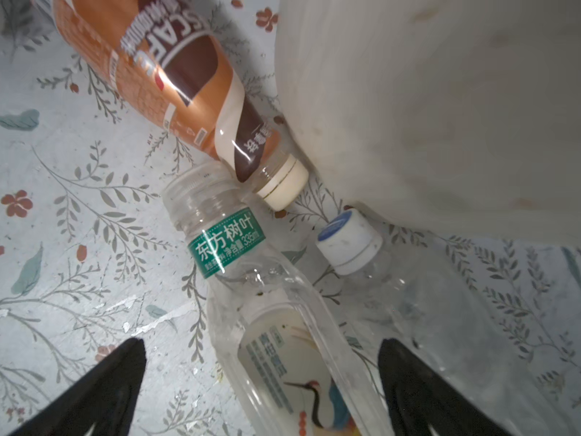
1. Find a crane label and give the pixel.
(266, 332)
2. Give the pixel coordinates of a white-and-blue cap.
(350, 243)
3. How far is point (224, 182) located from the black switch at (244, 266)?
I can't tell, because I don't see any black switch.
